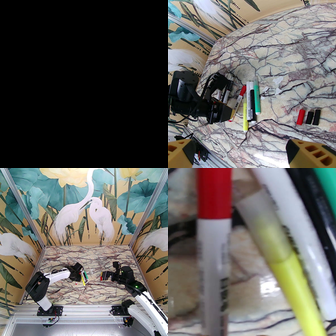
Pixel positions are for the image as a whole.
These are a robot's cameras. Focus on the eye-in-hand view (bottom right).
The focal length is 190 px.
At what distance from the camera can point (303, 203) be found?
89 millimetres

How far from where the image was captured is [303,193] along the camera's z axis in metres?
0.09

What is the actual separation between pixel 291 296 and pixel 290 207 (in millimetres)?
50

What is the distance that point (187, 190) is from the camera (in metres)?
0.09

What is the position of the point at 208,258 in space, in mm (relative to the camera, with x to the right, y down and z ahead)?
(-19, 3, 83)

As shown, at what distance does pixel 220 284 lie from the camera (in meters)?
0.09

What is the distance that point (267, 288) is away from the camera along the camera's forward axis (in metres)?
0.11

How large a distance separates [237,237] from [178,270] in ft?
0.12

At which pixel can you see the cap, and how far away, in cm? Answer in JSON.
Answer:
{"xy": [215, 175], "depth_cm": 7.5}

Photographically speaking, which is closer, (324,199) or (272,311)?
(324,199)

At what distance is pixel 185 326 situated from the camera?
10.5cm

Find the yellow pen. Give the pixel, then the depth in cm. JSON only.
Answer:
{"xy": [294, 291], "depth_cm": 10.1}

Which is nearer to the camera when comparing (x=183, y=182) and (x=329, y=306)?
(x=183, y=182)

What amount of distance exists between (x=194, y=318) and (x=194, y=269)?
0.106 feet

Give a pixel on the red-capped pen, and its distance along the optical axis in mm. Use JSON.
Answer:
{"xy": [213, 269], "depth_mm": 85}

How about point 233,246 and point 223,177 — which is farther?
point 233,246

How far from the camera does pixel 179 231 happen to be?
0.09 m

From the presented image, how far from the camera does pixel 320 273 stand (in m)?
0.10

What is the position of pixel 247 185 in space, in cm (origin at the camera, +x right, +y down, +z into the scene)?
(-0.2, -3.4, 9.1)
